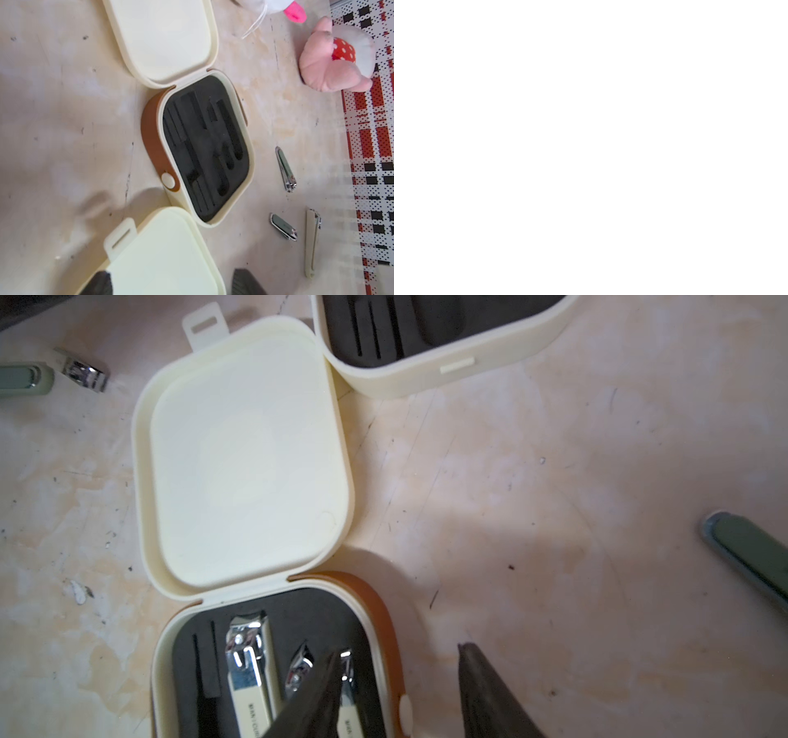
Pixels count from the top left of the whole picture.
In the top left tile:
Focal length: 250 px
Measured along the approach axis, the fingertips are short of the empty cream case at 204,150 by 0.112 m.
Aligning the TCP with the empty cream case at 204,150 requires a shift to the right.
